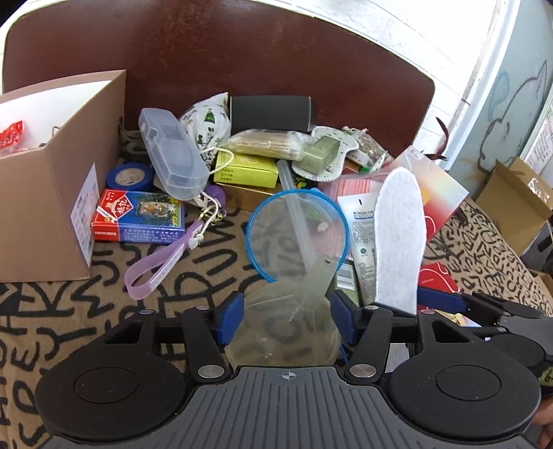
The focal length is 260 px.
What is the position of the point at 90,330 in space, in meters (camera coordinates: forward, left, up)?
(0.140, 0.145, -0.071)

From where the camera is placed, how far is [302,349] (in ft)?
0.620

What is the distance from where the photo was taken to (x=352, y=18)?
336mm

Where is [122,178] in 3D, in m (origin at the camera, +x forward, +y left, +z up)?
(0.244, 0.184, 0.063)

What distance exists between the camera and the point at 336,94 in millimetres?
418

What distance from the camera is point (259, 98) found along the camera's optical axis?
0.282 meters

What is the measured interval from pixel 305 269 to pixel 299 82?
1.056 feet

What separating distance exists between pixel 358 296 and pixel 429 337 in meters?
0.160

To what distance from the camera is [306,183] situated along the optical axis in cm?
28.8

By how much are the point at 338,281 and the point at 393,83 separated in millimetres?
446

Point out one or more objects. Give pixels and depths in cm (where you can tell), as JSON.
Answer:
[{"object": "clear plastic funnel", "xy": [287, 325]}, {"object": "yellow-green box", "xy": [247, 169], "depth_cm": 25.8}, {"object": "black box", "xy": [269, 112], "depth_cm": 28.7}, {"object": "purple strap", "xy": [162, 266], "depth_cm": 18.6}, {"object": "brown cardboard container", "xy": [52, 193]}, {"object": "blue-rimmed mesh sieve", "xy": [297, 235]}]

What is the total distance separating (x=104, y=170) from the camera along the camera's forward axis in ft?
0.727

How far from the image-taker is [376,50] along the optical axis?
1.215ft

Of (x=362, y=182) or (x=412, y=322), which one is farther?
(x=362, y=182)

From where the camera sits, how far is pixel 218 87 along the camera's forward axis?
1.111 ft

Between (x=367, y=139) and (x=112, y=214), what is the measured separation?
1.412ft

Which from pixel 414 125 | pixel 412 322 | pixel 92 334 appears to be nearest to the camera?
pixel 412 322

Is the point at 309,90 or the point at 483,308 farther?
the point at 309,90
